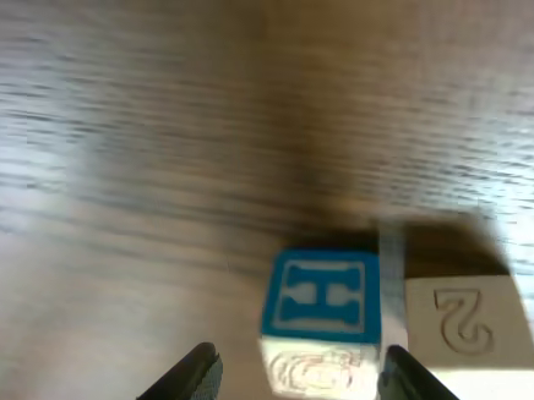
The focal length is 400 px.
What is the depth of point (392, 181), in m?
0.10
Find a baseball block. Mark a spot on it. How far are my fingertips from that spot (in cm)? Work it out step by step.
Where the fingertips would meet: pixel (296, 364), depth ≈ 9.5 cm
Baseball block: pixel (321, 307), depth ≈ 10.2 cm
Ahead = object depth - fingertip depth = 10.2 - 9.5 = 0.7 cm
Right of the fingertips ≈ 0.6 cm
Down from the fingertips ≈ -1.2 cm
Straight-line distance = sqrt(ahead^2 + right^2 + down^2) = sqrt(0.7^2 + 0.6^2 + (-1.2)^2) = 1.5 cm
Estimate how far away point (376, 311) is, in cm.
10.0
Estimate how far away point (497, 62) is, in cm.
7.8
